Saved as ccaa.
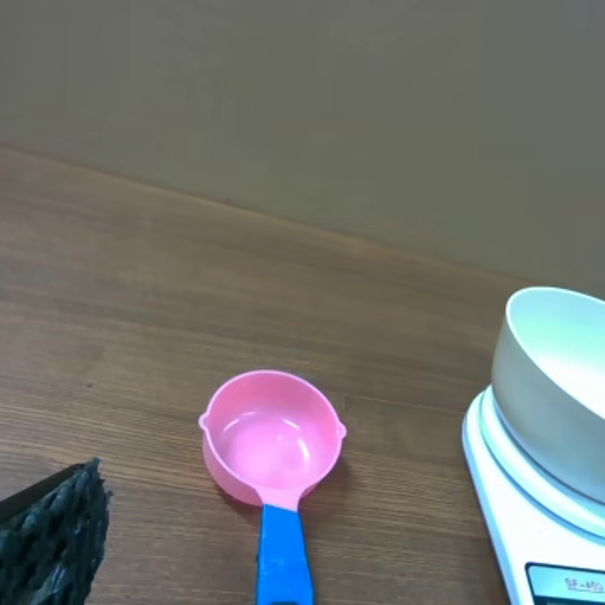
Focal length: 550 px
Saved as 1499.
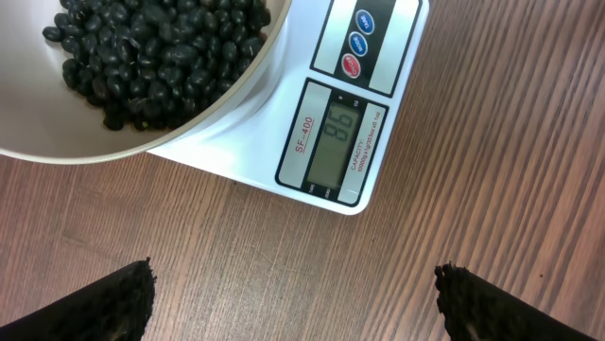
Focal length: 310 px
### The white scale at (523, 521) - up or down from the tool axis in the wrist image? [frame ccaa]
down

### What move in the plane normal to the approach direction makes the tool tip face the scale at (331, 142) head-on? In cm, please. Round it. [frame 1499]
2 centimeters right, 0 centimeters up

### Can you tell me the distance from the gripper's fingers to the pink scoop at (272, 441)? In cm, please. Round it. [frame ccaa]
24 centimeters

